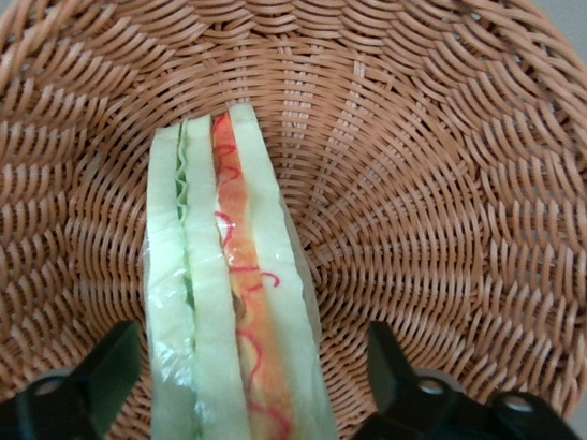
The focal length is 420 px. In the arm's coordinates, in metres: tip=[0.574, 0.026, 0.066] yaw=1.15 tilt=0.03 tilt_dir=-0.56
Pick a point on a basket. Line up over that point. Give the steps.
Basket: pixel (438, 130)
Spot straight below the gripper: (256, 331)
Error right in the picture ~ 0.087 m
Error up in the picture ~ 0.075 m
Picture right, in the arm's axes = (cos(yaw), sin(yaw)) = (cos(1.15), sin(1.15)) = (0.408, 0.913)
Picture up, in the arm's axes = (-sin(yaw), cos(yaw)) = (-0.913, 0.408)
Move = error right * picture right + error up * picture up = 0.087 * (0.408, 0.913) + 0.075 * (-0.913, 0.408) = (-0.033, 0.110) m
New position = tip + move = (0.574, 0.026) + (-0.033, 0.110) = (0.541, 0.136) m
Distance to move = sqrt((-0.033)**2 + 0.110**2) = 0.115 m
Lined up already (within 0.02 m)? 0.115 >= 0.02, so no
